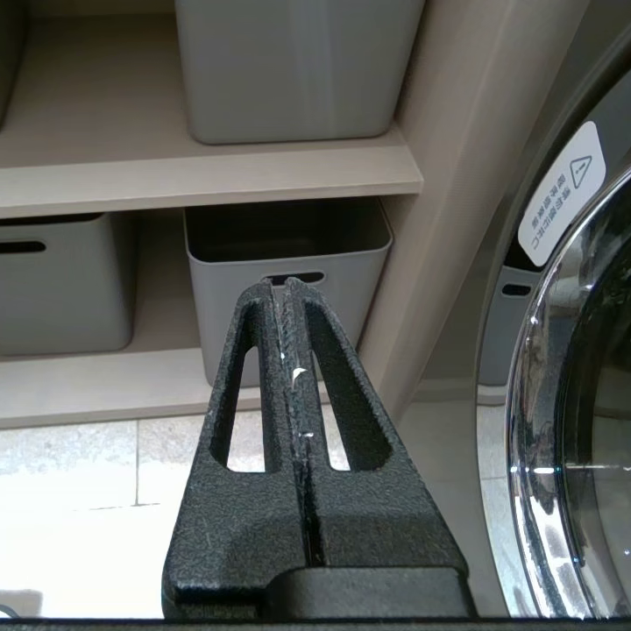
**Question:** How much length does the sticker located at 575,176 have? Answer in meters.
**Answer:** close to 0.081 m

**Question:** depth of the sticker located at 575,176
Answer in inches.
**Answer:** 13.3 in from the camera.

